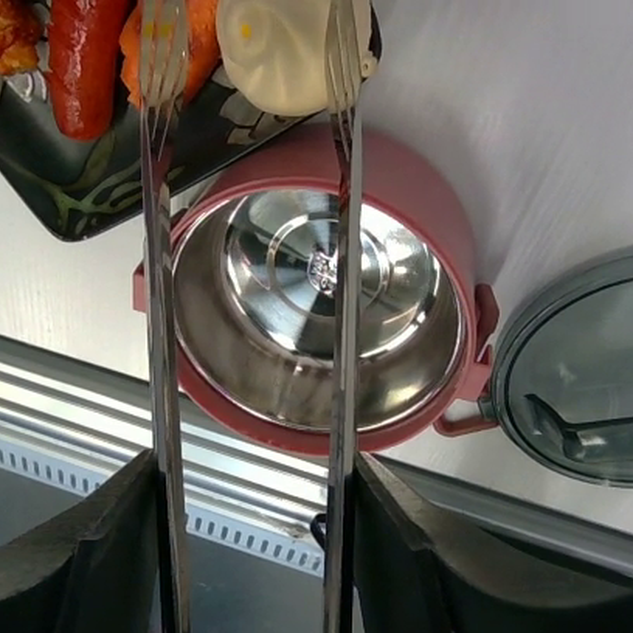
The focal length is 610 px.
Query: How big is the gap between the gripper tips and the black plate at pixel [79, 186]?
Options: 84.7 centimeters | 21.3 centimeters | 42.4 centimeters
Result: 21.3 centimeters
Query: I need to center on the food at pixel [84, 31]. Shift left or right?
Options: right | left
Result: left
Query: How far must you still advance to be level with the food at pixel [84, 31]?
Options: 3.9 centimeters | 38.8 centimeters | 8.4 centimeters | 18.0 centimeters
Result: 18.0 centimeters
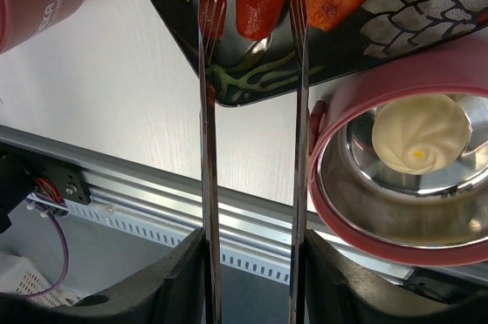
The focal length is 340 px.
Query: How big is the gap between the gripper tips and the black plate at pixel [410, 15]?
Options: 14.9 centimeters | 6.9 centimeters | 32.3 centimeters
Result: 14.9 centimeters
